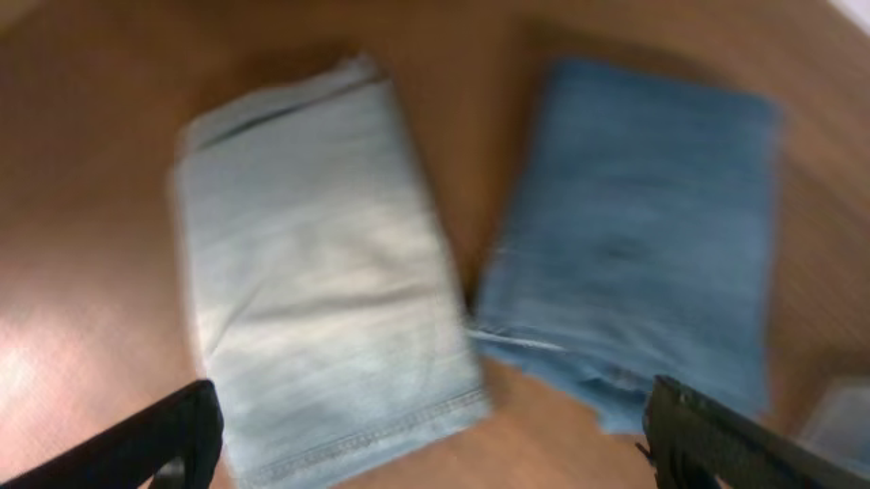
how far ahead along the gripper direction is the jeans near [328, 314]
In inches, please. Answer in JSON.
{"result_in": 6.1}
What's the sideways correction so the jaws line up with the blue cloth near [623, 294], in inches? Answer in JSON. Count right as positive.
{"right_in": 4.6}
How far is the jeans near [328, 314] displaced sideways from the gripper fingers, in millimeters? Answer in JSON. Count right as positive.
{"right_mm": -66}
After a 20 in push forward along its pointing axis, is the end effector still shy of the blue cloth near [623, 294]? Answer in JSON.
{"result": false}
